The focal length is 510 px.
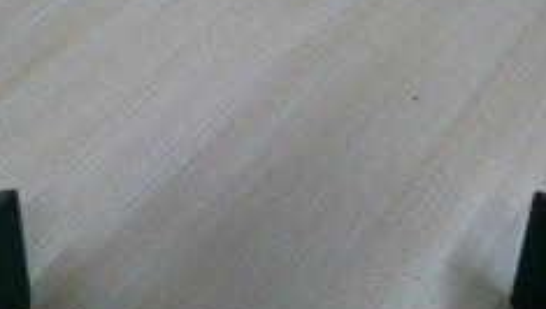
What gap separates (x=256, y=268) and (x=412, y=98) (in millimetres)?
56

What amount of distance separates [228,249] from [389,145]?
44mm

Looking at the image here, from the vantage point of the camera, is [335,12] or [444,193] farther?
[335,12]

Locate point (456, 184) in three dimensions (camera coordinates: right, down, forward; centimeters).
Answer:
(4.0, 0.7, 11.4)

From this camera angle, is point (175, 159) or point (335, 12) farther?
point (335, 12)

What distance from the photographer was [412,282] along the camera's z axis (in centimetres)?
10.3

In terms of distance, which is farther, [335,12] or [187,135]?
[335,12]

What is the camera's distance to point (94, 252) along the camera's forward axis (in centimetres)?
9.9

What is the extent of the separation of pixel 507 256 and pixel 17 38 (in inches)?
4.90

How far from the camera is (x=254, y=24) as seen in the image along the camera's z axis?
132mm

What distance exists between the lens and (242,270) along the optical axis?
100 mm

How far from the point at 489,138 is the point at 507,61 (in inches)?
0.96

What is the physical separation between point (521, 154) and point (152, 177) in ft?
0.273

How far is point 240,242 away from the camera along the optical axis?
4.06 inches

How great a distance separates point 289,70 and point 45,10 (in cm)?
6.6

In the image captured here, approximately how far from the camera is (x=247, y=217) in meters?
0.106

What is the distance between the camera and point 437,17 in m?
0.138

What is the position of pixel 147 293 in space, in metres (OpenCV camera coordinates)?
(-0.025, 0.027, 0.096)

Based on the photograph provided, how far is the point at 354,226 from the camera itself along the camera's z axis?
10.7 centimetres

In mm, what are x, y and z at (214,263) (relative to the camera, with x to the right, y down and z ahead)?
(-12, 22, 101)

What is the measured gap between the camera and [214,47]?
127 millimetres
